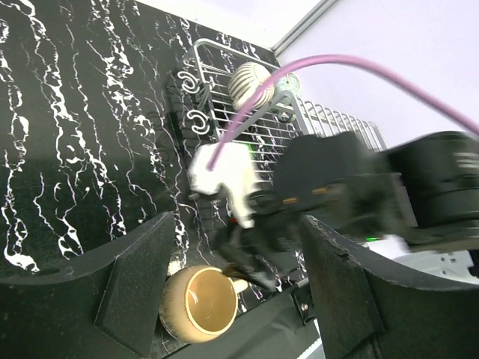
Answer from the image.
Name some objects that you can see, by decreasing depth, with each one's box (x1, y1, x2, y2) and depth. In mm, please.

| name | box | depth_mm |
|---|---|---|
| metal wire dish rack | [177, 39, 385, 182] | 791 |
| beige ceramic mug | [228, 62, 275, 111] | 611 |
| beige ceramic mug | [159, 266, 248, 343] | 436 |

